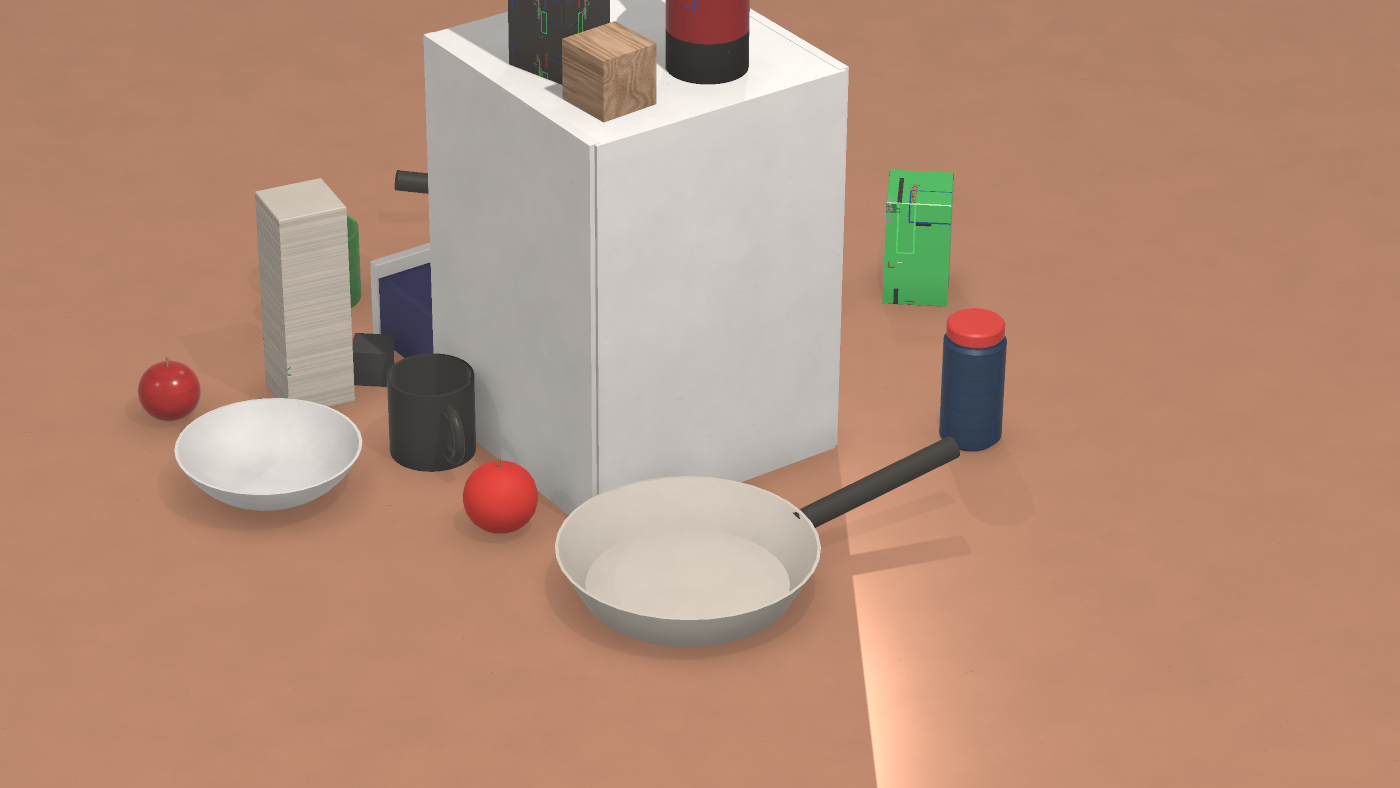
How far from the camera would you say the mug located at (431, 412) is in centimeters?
358
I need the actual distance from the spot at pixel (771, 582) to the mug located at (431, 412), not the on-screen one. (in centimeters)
38
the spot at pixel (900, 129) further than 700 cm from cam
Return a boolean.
false
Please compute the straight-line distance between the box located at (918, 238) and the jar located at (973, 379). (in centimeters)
30
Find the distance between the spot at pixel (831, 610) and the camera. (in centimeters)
342
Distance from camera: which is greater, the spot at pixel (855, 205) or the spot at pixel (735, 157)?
spot at pixel (855, 205)
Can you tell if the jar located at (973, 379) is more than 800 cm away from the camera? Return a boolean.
false
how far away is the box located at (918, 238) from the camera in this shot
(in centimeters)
387
